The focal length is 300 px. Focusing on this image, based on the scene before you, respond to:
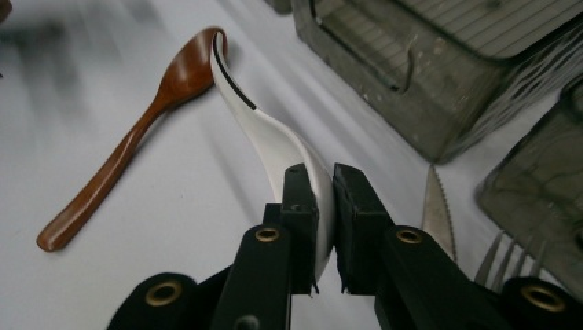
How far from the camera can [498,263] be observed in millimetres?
138

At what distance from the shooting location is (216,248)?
16.3cm

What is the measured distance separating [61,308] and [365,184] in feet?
0.582

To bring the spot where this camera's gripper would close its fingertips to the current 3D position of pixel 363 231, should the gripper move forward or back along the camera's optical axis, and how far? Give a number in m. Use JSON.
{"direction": "back", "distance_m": 0.040}

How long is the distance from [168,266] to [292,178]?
0.109 meters

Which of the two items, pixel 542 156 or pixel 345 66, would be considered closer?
pixel 542 156

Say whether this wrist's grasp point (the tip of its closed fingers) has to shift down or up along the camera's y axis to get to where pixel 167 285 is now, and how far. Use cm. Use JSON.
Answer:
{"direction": "down", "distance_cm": 1.7}

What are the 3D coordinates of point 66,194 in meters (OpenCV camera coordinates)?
(-0.147, 0.019, 0.195)

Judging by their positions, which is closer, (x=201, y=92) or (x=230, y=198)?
(x=230, y=198)

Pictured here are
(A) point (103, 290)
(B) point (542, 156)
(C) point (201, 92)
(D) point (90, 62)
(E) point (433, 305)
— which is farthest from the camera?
(D) point (90, 62)

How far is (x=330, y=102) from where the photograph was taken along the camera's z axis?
7.76 inches

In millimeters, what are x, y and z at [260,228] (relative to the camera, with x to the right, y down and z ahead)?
(-7, 15, 71)

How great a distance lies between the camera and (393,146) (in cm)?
17.5

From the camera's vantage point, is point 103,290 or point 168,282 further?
point 103,290

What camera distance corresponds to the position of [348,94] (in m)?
0.198

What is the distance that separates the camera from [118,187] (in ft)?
0.627

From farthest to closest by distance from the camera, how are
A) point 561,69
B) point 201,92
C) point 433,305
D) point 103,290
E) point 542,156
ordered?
1. point 201,92
2. point 103,290
3. point 561,69
4. point 542,156
5. point 433,305

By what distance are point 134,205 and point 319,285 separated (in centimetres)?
12.2

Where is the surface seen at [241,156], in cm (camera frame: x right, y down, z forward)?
(-3.1, -0.6, 18.8)

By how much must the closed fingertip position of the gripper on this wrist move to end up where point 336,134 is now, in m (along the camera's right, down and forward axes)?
(0.019, -0.026, 0.073)

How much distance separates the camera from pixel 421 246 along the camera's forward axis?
0.064 metres

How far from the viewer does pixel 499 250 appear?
14.1 centimetres

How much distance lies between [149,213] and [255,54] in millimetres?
138

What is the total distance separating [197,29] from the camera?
0.256 meters

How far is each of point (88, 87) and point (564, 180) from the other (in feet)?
0.992

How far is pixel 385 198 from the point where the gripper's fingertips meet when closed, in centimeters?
6.6

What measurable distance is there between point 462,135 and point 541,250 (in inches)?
2.33
